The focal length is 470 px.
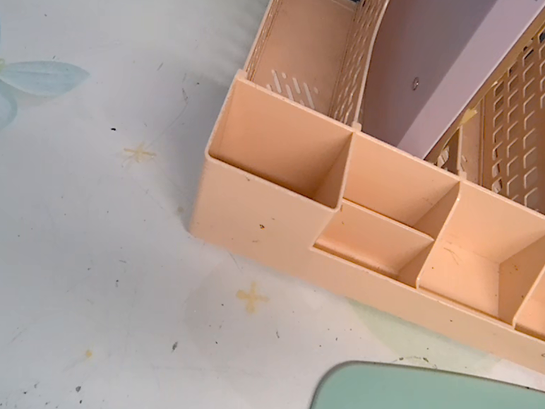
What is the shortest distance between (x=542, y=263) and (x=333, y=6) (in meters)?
0.330

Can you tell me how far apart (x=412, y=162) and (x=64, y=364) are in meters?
0.249

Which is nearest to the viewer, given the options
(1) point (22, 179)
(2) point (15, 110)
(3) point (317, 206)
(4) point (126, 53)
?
(3) point (317, 206)

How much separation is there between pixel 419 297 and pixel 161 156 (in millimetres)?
219

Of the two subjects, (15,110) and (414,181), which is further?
(15,110)

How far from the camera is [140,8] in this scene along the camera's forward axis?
17.76 inches

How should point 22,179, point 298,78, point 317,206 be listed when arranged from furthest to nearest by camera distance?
point 298,78
point 22,179
point 317,206

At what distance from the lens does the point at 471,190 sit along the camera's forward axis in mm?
314

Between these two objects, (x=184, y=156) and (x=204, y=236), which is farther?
(x=184, y=156)

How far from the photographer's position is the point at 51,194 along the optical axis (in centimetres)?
34.3

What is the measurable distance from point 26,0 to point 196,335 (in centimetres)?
30.4

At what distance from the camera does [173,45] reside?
439mm

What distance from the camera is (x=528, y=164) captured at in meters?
0.388

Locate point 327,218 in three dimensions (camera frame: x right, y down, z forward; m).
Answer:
(0.034, 0.010, 0.289)

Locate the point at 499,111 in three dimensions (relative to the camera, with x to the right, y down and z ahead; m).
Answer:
(0.226, -0.084, 0.467)

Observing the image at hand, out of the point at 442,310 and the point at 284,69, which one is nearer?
the point at 442,310

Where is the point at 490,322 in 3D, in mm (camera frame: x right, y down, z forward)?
(156, 80, 325)

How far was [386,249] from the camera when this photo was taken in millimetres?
338

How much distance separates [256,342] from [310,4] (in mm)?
344

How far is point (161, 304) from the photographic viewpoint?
1.060 ft

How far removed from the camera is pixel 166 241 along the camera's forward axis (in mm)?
346

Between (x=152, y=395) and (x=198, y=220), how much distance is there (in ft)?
0.362

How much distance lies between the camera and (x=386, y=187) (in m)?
0.332
